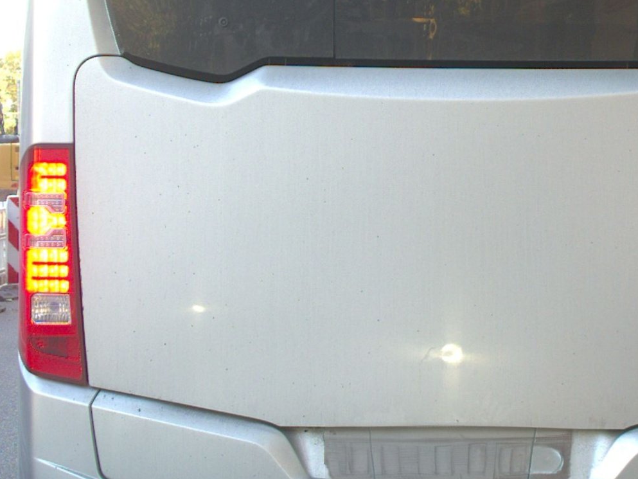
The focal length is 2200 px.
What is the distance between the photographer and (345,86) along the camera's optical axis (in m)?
6.20

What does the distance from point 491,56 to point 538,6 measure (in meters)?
0.25

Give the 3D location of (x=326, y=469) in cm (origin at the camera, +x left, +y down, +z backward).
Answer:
(-2, 65, -628)

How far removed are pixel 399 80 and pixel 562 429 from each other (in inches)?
42.9

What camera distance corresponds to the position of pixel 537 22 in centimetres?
615

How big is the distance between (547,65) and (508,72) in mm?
115

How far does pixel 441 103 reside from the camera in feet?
20.2

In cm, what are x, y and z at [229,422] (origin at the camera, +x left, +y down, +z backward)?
(25, 51, -624)

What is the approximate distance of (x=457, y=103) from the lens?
243 inches

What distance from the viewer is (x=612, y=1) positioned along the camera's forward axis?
6.15m

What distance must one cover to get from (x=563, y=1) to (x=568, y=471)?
132cm

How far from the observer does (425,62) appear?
6.19 meters

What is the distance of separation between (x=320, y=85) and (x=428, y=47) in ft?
1.69

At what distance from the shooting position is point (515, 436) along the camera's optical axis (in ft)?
20.6

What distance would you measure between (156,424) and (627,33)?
1723mm

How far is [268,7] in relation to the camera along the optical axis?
6.20 m

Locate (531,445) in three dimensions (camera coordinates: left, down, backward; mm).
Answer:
(-605, 582, -6268)

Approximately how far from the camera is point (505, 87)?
618cm
